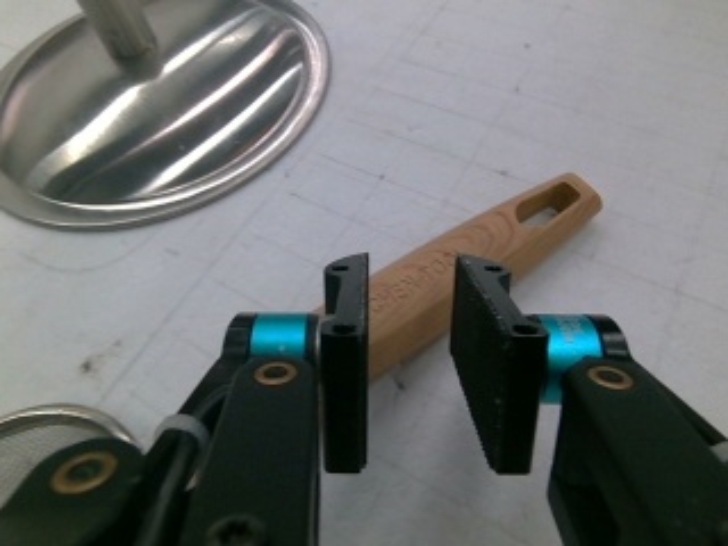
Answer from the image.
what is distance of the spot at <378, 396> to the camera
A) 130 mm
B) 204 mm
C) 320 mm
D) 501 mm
A

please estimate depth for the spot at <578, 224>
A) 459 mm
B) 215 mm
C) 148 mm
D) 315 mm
C

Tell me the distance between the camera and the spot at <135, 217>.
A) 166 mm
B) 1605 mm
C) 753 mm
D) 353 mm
A

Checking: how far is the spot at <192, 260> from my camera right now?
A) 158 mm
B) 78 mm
A

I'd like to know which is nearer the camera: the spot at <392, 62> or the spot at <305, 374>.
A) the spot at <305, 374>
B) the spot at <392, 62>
A

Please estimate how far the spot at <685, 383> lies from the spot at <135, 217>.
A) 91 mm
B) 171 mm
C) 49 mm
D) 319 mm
B

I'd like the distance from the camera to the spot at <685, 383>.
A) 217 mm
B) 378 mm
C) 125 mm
C

